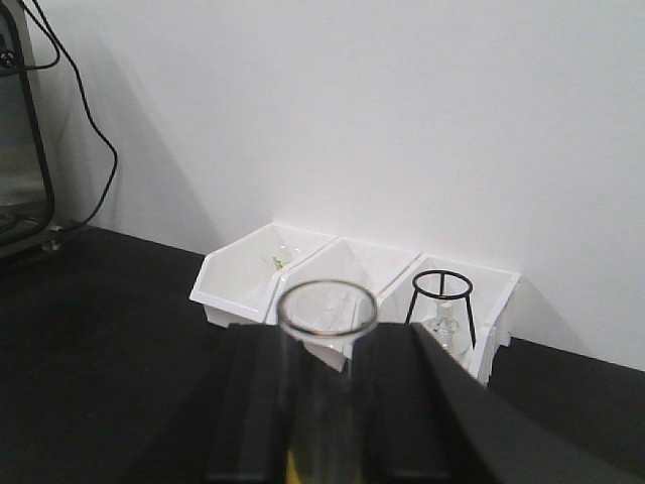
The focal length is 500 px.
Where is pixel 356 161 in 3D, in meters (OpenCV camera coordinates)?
(0.058, -0.110, 0.852)

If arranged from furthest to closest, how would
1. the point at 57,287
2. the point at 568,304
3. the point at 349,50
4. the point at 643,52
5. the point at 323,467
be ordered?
the point at 57,287, the point at 349,50, the point at 568,304, the point at 643,52, the point at 323,467

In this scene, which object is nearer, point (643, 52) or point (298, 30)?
point (643, 52)

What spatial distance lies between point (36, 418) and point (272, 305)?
339 millimetres

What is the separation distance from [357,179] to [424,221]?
0.137 m

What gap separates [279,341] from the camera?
0.105 m

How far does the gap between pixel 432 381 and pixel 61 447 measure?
65.8 cm

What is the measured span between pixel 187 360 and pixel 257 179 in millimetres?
376

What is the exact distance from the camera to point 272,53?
2.854 feet

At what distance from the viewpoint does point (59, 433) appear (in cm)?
62.8

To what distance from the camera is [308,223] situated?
950mm

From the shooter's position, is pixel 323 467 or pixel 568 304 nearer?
pixel 323 467

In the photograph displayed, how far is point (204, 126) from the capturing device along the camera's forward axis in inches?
39.75

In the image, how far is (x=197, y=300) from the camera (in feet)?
2.699

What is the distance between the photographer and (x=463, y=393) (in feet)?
0.283

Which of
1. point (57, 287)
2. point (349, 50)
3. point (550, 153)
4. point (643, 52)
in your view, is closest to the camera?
point (643, 52)

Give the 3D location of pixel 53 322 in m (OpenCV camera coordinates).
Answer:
(-0.471, 0.169, 0.881)

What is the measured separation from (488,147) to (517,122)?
5.3cm

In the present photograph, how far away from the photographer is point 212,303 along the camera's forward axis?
807 millimetres

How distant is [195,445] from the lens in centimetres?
7.7

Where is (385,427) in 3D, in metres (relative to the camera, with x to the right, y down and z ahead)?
(0.010, 0.033, 0.082)

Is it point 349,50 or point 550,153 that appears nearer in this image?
point 550,153

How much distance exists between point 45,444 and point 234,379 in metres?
0.652
